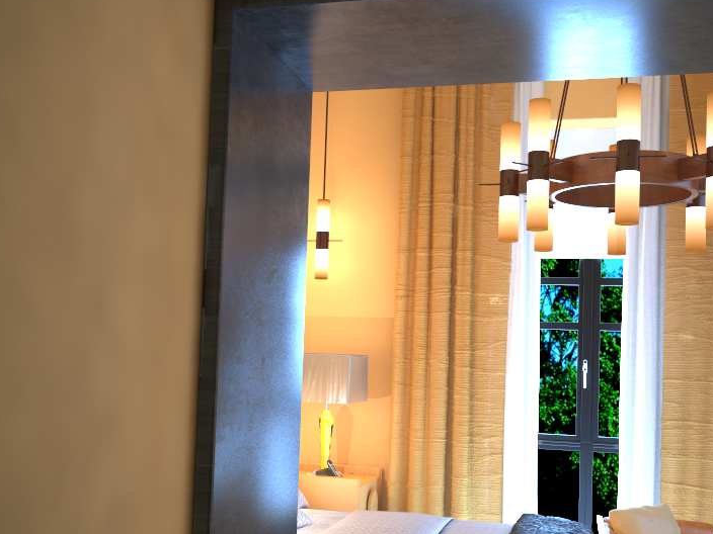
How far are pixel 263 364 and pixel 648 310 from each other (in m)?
3.99

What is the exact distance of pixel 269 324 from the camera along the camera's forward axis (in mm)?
2095

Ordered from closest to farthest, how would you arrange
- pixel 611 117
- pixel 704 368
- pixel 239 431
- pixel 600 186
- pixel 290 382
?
1. pixel 239 431
2. pixel 290 382
3. pixel 600 186
4. pixel 704 368
5. pixel 611 117

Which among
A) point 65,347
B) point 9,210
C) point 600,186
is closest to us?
point 9,210

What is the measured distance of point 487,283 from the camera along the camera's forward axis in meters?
5.76

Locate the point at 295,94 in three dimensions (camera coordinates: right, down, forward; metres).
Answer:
(-0.15, -0.43, 2.28)

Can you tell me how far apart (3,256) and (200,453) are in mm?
727

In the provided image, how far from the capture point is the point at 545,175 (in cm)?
366

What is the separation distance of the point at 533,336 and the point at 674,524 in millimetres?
1531

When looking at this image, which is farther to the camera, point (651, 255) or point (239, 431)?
point (651, 255)

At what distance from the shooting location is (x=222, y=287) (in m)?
1.81

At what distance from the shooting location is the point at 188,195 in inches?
69.0

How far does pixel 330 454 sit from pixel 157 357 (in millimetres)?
4571

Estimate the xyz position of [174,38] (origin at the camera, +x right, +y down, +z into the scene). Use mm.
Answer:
(-340, -426, 1692)

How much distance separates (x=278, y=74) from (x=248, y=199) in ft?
1.20

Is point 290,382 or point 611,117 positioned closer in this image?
point 290,382

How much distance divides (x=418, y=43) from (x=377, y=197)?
4.13 meters

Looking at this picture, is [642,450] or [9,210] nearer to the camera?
[9,210]

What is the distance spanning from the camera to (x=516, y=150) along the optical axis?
4.04 meters

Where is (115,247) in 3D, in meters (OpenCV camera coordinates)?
(-0.40, -0.03, 1.47)

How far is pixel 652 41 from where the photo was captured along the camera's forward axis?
1994mm

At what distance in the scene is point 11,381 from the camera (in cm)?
120

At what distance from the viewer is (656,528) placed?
452 cm
